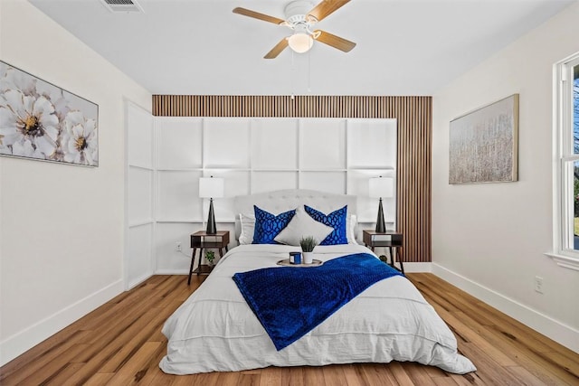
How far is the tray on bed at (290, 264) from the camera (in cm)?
287.7
